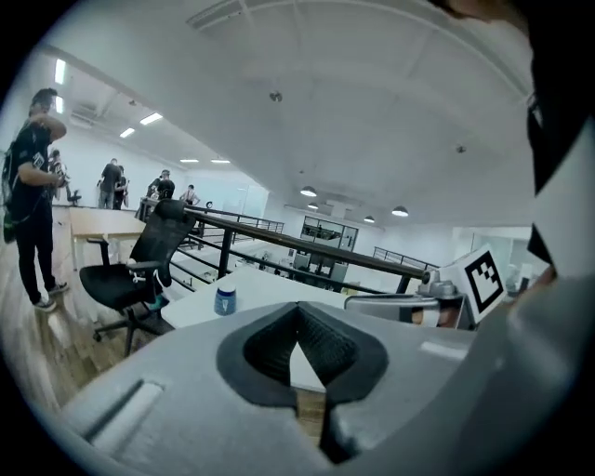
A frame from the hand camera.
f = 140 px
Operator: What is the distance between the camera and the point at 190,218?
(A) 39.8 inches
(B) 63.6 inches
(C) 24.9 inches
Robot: A
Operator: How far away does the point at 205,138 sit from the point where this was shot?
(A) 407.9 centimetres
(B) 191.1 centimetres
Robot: B
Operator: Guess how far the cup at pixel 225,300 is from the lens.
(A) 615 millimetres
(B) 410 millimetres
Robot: B
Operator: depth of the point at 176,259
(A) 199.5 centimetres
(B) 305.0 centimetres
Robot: A
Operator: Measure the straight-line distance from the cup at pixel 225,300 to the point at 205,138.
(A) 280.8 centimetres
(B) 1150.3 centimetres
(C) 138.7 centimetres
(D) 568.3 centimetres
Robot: A
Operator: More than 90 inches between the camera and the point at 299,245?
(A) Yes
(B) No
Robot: B
